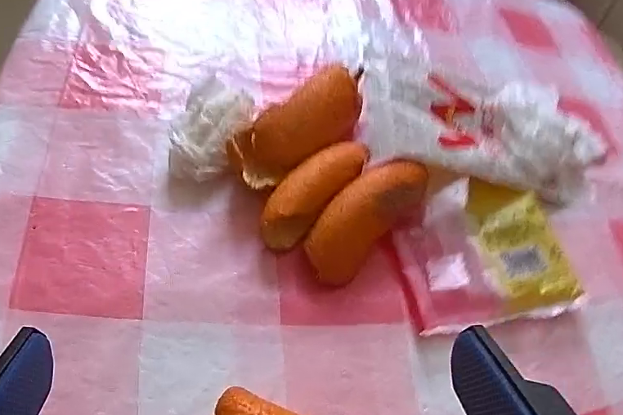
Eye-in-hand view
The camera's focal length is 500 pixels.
If the crumpled white tissue must end up exactly halfway across the photo, which way does it travel, right or left?
A: right
B: left
Answer: A
Suppose the image is cut in two down the middle and only the right piece is saved. Is the crumpled white tissue in the saved piece?
A: no
B: yes
Answer: A
